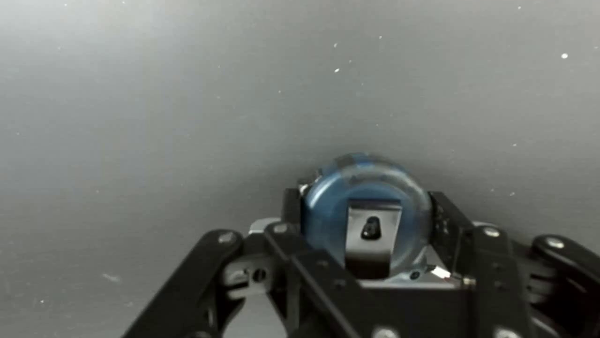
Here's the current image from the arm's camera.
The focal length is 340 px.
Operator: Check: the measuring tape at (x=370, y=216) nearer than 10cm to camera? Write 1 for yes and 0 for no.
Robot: 0
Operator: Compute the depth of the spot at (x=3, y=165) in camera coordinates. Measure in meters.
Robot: About 0.205m from the camera.
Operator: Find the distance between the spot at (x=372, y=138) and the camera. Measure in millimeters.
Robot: Around 198mm.
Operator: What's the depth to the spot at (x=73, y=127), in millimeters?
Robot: Its depth is about 199mm.
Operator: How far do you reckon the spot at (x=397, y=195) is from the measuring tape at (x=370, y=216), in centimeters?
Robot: Straight line: 1.5cm.
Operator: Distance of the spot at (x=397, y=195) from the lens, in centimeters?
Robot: About 14.7cm from the camera.
